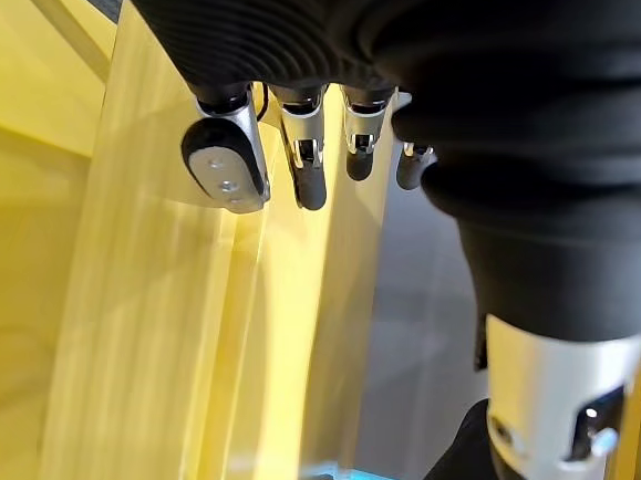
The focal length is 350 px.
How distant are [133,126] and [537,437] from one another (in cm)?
15.2

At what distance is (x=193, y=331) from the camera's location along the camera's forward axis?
0.123 metres

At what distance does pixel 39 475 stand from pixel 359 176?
0.178 meters

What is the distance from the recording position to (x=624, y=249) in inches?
1.87

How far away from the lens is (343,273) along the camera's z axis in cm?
27.5

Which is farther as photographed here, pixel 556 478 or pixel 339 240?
pixel 339 240

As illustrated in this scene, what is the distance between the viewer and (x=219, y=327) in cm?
13.1

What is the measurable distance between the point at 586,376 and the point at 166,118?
0.142 m

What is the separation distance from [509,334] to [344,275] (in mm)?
219

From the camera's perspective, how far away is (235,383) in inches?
5.18

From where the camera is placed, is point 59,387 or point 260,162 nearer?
point 260,162

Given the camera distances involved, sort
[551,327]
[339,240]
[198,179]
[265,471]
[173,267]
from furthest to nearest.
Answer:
[339,240] → [265,471] → [173,267] → [198,179] → [551,327]

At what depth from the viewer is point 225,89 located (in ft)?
0.286

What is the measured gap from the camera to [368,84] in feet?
0.269

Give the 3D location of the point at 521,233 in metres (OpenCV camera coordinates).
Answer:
(0.030, -0.001, 0.052)

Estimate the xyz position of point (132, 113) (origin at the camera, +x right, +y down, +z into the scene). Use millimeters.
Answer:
(-69, -47, 132)

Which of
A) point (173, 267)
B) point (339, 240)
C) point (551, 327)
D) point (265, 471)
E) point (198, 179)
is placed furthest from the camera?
point (339, 240)

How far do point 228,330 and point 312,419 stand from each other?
14.1cm

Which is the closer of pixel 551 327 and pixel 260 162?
pixel 551 327

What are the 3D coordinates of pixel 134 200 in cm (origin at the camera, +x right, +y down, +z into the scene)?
(-6.8, -1.4, 12.9)

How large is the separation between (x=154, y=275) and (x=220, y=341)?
3.4 cm

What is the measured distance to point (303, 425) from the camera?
0.219 meters

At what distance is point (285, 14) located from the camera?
6.3 cm
